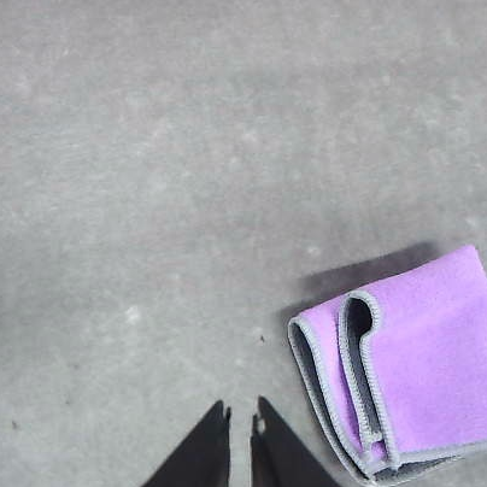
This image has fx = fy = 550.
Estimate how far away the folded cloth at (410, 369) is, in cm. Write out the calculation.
Actual size ≈ 11.9 cm
Edges: (379, 279), (442, 460)
Size in pixels = √((442 - 379)² + (460 - 279)²) = 192 px
Distance = focal length · actual size / size in pixels = 550 · 11.9 / 192 = 34.1 cm
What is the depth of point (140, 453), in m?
0.309
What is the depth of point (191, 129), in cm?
36.5
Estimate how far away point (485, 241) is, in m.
0.403
